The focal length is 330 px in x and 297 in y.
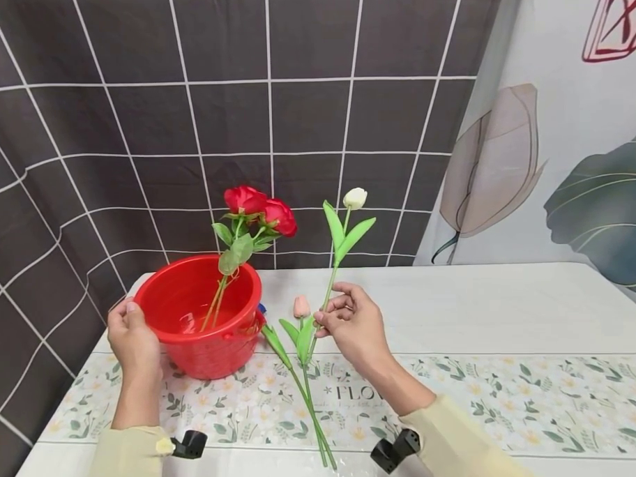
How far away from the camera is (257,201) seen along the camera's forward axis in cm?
54.2

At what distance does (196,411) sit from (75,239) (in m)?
0.406

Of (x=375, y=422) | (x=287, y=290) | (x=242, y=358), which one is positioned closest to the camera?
(x=375, y=422)

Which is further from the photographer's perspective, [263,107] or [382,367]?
[263,107]

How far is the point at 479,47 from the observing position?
0.492 metres

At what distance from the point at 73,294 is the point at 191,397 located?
0.291 m

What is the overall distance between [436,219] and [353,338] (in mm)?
389

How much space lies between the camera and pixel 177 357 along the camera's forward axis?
1.620 ft

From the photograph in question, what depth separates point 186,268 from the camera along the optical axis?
0.523 meters

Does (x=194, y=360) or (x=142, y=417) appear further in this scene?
(x=194, y=360)

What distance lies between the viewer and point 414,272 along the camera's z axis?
2.416 ft

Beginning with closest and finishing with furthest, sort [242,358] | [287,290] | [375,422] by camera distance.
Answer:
[375,422], [242,358], [287,290]

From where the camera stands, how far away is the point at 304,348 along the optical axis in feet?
1.805

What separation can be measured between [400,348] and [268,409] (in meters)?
0.249

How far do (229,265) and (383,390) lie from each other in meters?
0.291

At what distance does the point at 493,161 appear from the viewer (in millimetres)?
603

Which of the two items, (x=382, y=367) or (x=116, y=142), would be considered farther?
(x=116, y=142)

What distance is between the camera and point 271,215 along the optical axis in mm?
570

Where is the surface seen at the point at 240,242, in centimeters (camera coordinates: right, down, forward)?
(-12.7, 0.7, 52.4)

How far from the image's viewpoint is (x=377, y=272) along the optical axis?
738 millimetres

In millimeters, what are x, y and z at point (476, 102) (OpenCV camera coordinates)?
(260, -252, 585)

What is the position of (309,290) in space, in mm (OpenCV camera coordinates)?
(-19, 123, 703)

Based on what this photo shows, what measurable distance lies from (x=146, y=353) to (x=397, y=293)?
0.483 m
